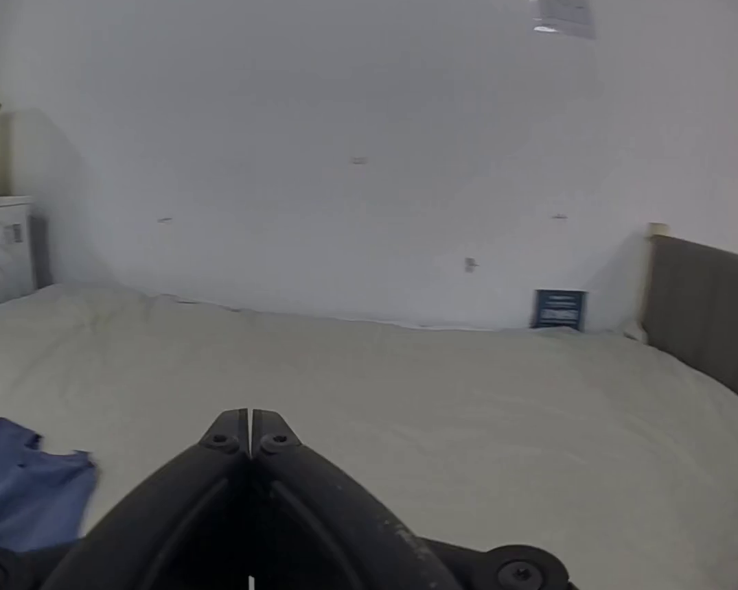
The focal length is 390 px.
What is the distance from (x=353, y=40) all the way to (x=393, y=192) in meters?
0.472

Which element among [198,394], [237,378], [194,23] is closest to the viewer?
[198,394]

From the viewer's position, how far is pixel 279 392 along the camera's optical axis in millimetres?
705

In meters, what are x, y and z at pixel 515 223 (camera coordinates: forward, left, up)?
(1.115, -0.444, 0.196)

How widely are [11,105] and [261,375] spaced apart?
1.692 m

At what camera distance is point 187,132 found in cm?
108.2

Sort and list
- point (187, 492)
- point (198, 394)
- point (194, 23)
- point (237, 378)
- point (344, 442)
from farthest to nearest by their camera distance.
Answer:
point (194, 23), point (237, 378), point (198, 394), point (344, 442), point (187, 492)

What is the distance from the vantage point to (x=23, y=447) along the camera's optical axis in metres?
0.380

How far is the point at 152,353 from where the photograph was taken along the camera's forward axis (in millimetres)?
762

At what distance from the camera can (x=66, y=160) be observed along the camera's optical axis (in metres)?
1.122

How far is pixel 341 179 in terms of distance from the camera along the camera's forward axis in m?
1.106

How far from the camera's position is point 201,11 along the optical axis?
0.962m

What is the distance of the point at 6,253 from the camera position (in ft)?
3.172

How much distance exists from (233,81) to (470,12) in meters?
0.774

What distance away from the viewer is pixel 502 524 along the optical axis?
0.435m

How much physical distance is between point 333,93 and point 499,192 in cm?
56.2

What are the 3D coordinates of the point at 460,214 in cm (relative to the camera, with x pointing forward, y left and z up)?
(111.7, -27.4, 22.4)

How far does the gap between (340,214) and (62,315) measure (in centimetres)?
87.1

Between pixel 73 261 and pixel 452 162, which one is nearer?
pixel 452 162

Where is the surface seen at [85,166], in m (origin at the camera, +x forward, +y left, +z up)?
(1.127, 1.045, 0.475)

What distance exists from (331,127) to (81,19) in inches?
45.02

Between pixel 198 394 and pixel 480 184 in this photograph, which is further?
pixel 480 184

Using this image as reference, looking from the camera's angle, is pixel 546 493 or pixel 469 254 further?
pixel 469 254
